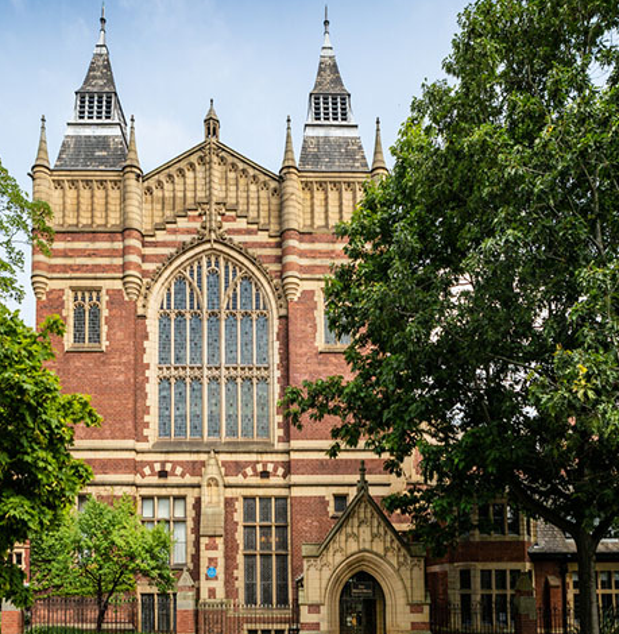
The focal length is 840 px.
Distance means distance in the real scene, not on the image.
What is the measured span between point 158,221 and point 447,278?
16.4 meters

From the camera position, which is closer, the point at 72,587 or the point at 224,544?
the point at 72,587

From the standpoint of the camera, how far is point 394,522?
2957 centimetres

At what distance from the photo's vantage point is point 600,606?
26197 millimetres

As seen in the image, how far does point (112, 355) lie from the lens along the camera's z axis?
30.4 metres

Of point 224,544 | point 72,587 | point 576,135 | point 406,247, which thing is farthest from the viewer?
point 224,544

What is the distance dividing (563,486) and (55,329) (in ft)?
37.2

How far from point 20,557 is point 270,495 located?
9022 millimetres

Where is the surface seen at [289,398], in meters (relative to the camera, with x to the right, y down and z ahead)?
(-0.54, 2.18, 22.58)

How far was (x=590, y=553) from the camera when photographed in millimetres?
18321

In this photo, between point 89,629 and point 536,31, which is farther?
point 89,629

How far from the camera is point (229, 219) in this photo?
31933 millimetres

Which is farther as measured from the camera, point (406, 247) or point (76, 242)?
point (76, 242)

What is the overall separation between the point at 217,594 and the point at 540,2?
824 inches

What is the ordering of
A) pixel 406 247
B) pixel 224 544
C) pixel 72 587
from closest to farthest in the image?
pixel 406 247, pixel 72 587, pixel 224 544

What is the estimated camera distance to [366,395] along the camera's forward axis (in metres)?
20.1

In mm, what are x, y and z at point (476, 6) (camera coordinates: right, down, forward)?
(3646, -6778, 18053)

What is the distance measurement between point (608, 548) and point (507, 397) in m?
11.8

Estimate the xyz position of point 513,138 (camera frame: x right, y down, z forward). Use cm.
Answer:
(427, -374, 1740)

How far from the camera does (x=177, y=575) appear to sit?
2895 centimetres

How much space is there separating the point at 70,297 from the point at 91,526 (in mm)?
9850

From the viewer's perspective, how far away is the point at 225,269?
104 ft

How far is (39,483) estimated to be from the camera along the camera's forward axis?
13.9m
